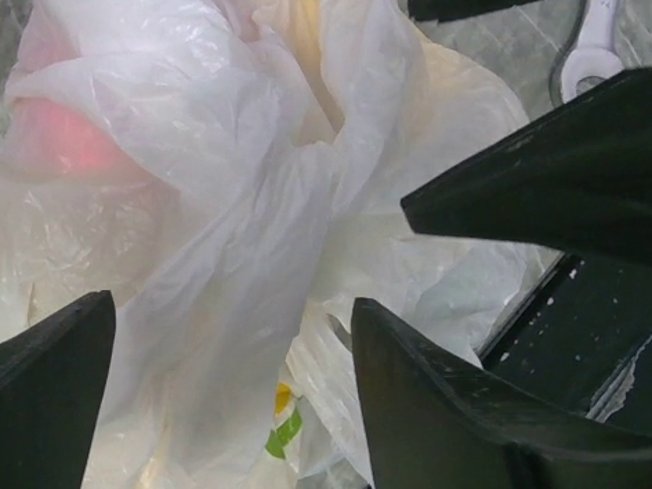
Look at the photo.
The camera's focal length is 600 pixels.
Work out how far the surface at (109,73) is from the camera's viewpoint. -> 6.2 inches
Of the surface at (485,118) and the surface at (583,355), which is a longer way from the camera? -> The surface at (583,355)
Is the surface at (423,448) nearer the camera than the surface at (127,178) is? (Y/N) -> Y
